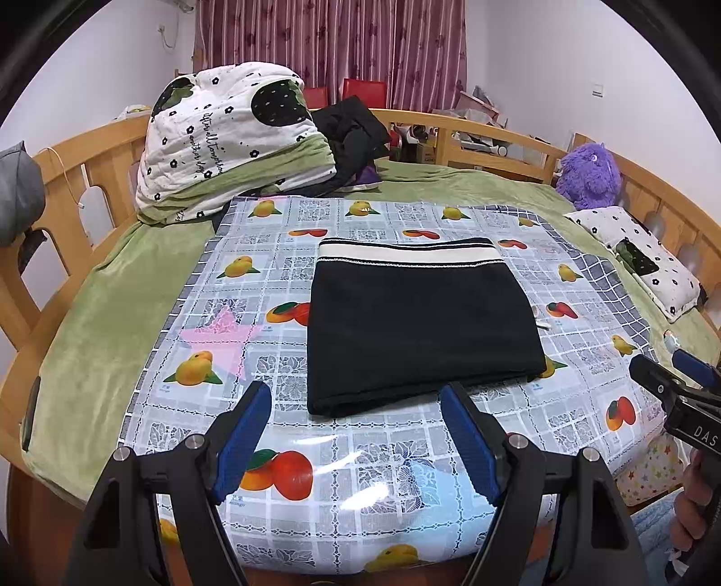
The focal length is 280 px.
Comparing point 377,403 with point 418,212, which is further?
point 418,212

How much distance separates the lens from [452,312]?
35.9 cm

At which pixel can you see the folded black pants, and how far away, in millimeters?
(422, 325), 344 millimeters

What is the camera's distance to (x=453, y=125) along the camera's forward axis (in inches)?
36.90

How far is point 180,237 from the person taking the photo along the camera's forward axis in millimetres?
615

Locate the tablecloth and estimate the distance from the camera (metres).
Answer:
(383, 478), 0.238 metres

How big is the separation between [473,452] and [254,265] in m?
0.503

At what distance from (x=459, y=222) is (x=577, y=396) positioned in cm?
50.8

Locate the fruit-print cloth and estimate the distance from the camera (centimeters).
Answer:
(361,478), 23.8 centimeters

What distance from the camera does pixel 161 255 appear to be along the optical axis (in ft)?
1.789

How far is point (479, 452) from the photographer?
72 millimetres

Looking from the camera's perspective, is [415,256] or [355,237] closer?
[415,256]

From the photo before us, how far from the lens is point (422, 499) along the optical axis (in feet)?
0.721

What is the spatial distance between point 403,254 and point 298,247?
221 mm

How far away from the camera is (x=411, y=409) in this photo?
297mm

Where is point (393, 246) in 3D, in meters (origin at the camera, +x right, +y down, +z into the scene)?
(0.061, -0.110, 0.449)

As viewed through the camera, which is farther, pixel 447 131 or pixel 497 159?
pixel 497 159

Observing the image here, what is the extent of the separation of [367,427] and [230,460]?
232 mm

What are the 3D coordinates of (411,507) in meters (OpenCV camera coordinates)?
(0.053, 0.187, 0.215)

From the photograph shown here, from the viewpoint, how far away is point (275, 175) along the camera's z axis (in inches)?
25.65
